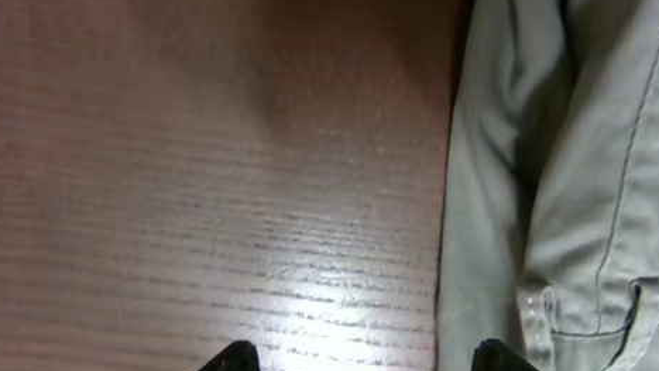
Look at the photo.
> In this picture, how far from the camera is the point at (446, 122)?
5.9 inches.
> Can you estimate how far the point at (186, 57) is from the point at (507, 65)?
3.8 inches.
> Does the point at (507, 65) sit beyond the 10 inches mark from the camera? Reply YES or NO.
NO.
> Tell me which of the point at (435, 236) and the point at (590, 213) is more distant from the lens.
The point at (435, 236).
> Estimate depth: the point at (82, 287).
6.4 inches.
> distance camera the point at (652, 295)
6.1 inches.
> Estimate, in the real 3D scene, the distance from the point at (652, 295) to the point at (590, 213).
1.9 inches.
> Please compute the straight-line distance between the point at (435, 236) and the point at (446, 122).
1.6 inches.
